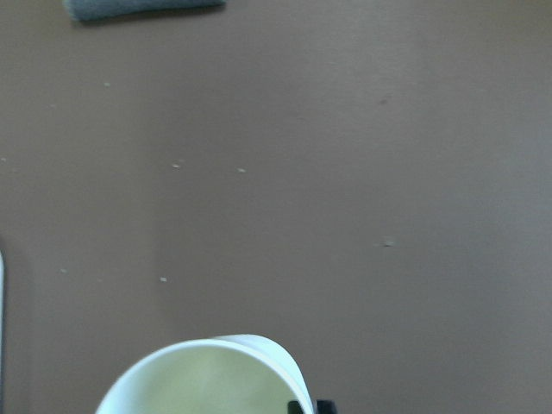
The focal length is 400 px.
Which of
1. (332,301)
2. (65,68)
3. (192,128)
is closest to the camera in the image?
(332,301)

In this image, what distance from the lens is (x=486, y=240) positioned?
243 mm

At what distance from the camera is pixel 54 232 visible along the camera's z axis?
28.1cm

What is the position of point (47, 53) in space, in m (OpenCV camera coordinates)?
(-0.178, -0.118, 0.308)

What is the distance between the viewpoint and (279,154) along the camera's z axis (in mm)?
269

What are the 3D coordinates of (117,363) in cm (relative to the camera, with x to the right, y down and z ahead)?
(-10.4, 10.3, 26.0)

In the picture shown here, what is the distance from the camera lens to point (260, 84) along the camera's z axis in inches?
11.02

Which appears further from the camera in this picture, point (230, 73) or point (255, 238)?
point (230, 73)

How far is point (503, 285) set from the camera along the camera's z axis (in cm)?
23.8

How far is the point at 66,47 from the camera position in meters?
0.306

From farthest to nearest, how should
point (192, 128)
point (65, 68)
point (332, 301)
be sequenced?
point (65, 68) → point (192, 128) → point (332, 301)

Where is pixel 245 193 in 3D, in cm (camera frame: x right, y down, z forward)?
(-2.1, -0.8, 26.8)

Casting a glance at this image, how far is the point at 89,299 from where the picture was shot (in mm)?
270

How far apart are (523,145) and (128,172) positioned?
262mm

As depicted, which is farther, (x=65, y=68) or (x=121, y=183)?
(x=65, y=68)

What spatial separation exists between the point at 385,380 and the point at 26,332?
23.9cm

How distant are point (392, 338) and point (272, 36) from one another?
0.219m

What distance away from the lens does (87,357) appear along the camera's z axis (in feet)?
0.863

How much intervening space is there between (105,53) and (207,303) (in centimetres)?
20.1

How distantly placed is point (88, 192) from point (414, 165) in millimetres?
224

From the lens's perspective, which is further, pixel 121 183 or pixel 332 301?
pixel 121 183

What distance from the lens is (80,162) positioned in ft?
0.944

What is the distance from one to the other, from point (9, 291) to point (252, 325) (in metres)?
0.175
